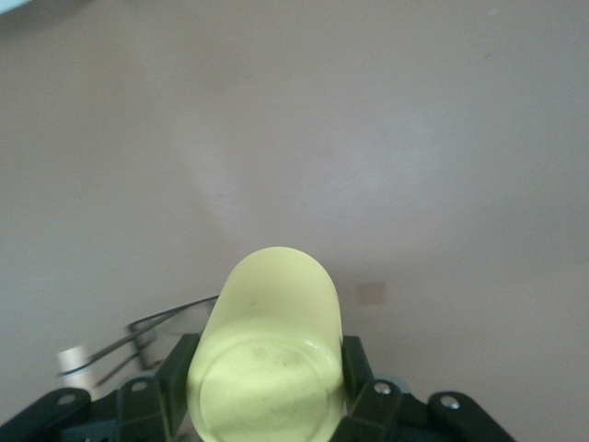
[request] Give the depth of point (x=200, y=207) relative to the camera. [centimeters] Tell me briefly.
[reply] Point (x=200, y=207) has a depth from the camera of 41.2 cm.
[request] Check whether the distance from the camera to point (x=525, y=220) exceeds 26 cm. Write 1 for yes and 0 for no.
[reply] 1
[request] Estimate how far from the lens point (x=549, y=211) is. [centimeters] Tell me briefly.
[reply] From the viewpoint of this photo, point (x=549, y=211) is 36.6 cm away.
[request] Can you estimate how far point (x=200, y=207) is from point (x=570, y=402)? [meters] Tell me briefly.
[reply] Between point (x=570, y=402) and point (x=200, y=207), the distance is 0.446 m.
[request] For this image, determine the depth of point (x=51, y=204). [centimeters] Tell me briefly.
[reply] Looking through the camera, point (x=51, y=204) is about 43.5 cm away.
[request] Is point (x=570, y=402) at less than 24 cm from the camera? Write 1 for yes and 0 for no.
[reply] 0
